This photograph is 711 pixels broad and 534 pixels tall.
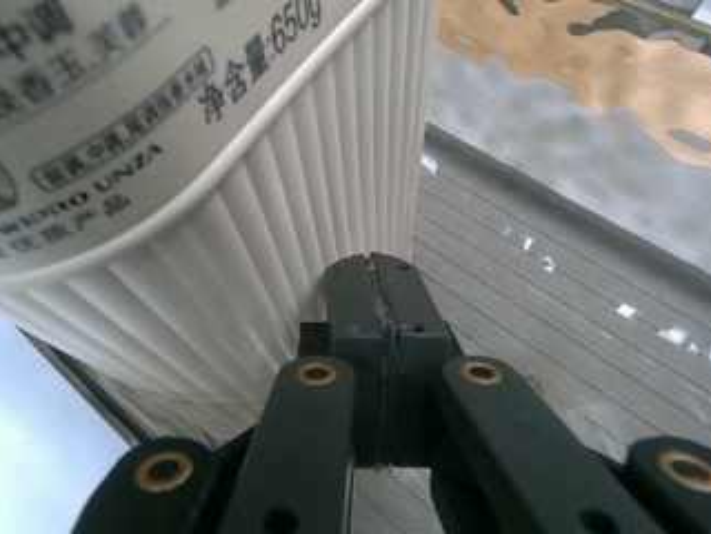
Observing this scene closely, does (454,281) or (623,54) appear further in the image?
(454,281)

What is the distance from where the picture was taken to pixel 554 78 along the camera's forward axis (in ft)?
0.510

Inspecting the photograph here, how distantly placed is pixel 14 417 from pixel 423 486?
0.136 meters

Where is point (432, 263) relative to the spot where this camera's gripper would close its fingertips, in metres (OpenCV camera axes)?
(0.026, -0.008, 0.065)

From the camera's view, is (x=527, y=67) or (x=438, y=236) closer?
(x=527, y=67)

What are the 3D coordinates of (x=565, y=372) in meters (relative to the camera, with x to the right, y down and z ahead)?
(0.067, 0.034, 0.159)

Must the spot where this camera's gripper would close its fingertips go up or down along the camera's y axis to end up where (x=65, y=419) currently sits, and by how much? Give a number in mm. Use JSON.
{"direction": "down", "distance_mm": 45}

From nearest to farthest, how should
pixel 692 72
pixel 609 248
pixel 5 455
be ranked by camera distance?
1. pixel 692 72
2. pixel 5 455
3. pixel 609 248

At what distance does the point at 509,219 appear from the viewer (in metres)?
0.185

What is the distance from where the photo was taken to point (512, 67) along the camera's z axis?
162mm

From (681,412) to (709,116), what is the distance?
0.285ft

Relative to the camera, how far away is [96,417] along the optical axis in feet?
0.510

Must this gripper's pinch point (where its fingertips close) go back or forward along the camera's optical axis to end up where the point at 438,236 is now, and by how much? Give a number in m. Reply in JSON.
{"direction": "forward", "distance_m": 0.070}

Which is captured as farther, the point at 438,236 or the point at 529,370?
the point at 438,236

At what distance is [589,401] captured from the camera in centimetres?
15.5

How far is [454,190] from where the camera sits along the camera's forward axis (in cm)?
19.1

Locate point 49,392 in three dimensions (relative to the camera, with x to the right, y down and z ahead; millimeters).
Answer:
(-105, 43, 159)

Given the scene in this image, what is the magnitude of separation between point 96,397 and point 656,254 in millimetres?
201

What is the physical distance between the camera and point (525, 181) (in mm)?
192

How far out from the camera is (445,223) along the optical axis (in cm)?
18.5

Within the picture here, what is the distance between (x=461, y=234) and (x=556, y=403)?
0.216 ft

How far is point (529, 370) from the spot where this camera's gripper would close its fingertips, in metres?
0.077

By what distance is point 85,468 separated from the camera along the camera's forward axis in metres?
0.148

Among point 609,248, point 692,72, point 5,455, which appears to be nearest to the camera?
point 692,72

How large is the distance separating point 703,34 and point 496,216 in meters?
0.080

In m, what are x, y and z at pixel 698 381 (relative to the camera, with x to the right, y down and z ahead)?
(0.107, 0.036, 0.157)

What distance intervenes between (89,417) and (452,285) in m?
0.131
